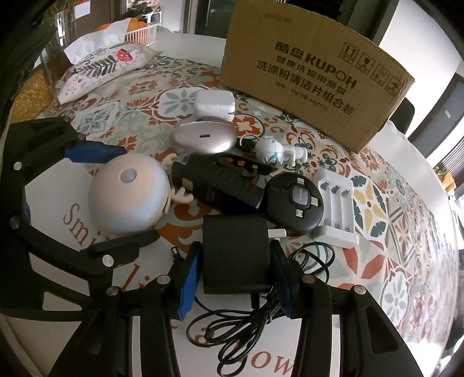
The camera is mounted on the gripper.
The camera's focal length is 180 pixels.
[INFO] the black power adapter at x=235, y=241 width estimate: 4 cm
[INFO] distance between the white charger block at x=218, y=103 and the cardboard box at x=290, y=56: 10 cm
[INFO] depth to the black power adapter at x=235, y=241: 11 cm
